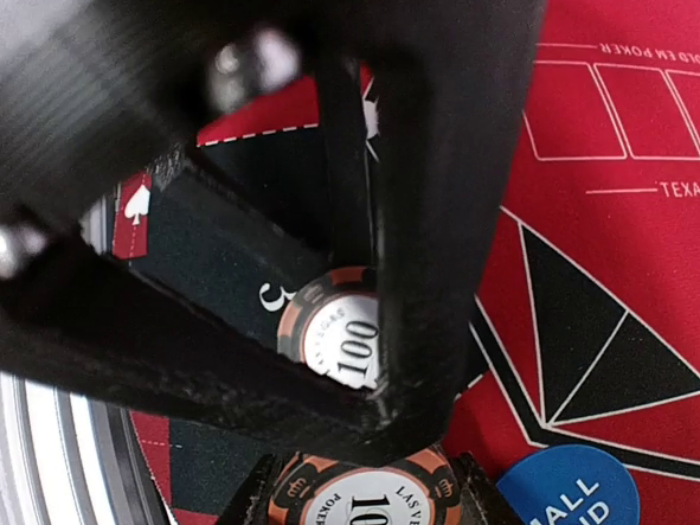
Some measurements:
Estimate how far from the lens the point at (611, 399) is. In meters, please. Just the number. 0.091
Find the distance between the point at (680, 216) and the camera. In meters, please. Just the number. 0.102
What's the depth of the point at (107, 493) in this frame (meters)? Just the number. 0.107
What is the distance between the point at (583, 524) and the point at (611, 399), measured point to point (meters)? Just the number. 0.036
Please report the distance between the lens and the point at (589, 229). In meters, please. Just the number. 0.107
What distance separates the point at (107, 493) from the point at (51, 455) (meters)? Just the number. 0.032
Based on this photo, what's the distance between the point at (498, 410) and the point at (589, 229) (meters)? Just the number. 0.060
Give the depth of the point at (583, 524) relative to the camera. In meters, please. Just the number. 0.079
